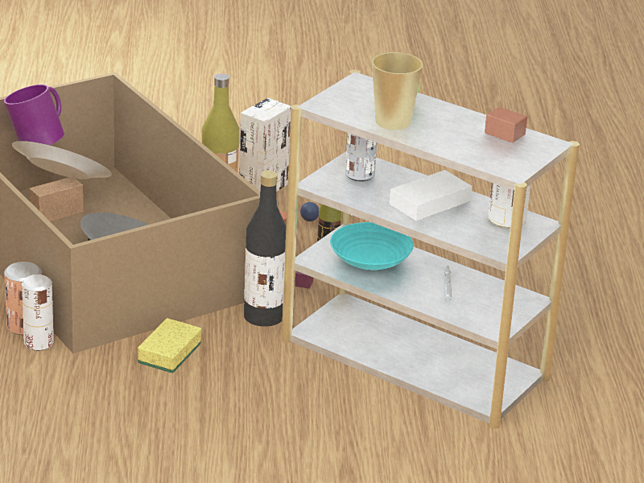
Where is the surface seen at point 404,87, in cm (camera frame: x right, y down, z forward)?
(13.7, -25.6, 323.6)

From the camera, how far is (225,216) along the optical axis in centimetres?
356.3

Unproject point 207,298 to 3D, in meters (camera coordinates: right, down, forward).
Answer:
(-0.214, 0.106, 3.630)

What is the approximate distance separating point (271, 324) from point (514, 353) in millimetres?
453

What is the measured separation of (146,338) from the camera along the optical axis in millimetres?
3566

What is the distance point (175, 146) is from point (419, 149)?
765mm

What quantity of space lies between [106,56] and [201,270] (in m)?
1.16

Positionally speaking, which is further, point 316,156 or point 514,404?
point 316,156

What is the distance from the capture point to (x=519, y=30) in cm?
484.4

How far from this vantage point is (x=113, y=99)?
404.1 cm

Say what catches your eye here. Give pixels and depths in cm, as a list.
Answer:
- block (303, 280): 373.5 cm
- can (38, 312): 346.9 cm

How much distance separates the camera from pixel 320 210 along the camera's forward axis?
3799 millimetres

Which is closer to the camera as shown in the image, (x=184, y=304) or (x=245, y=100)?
(x=184, y=304)

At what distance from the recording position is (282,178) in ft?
13.35

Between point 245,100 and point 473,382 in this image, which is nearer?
point 473,382

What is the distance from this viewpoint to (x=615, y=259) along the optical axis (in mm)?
3890

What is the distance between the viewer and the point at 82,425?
3324 mm

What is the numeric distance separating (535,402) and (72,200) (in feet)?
3.50
